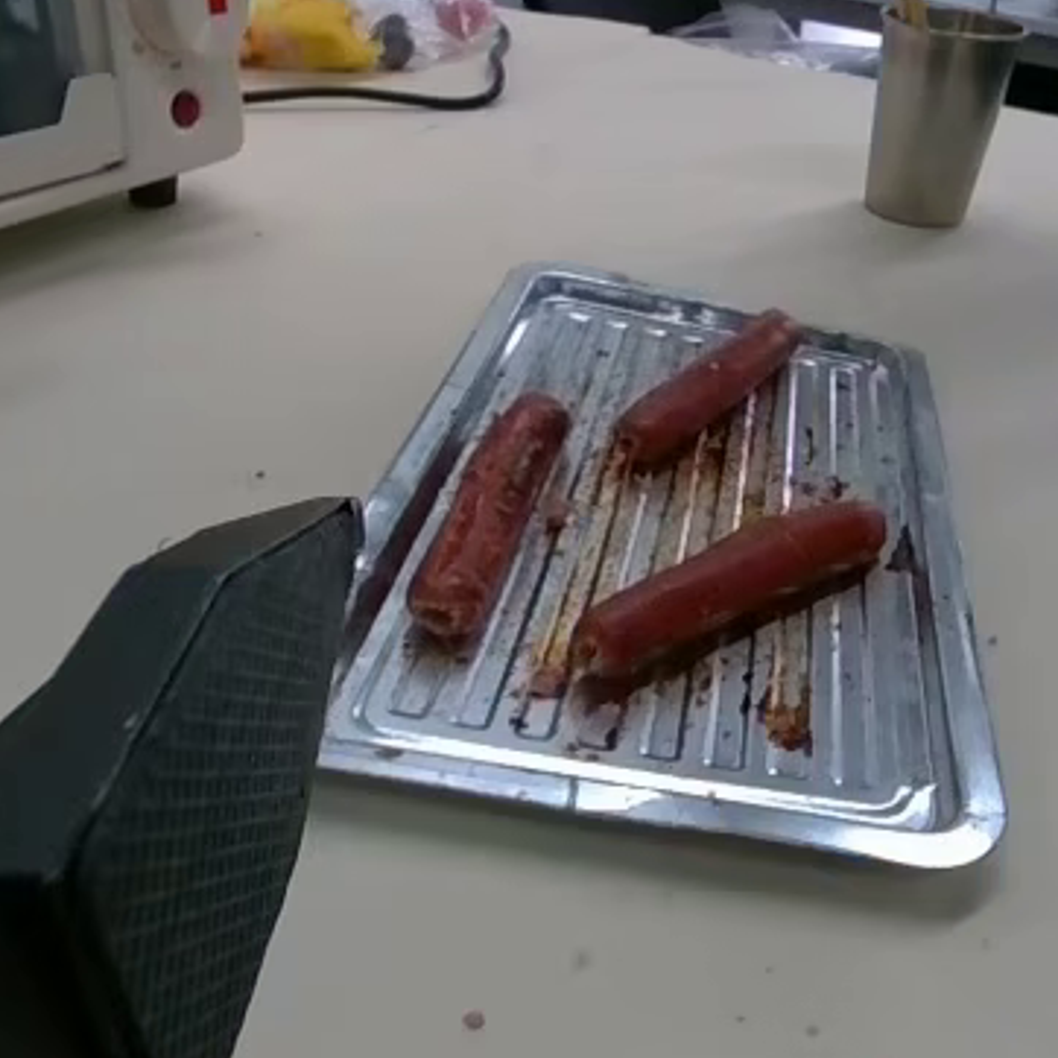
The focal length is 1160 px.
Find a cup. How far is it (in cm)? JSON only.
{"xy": [942, 74], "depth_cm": 50.7}
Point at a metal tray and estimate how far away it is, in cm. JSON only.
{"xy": [863, 676], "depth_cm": 24.9}
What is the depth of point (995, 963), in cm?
19.5
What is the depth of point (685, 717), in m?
0.23
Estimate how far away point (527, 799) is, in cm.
20.6
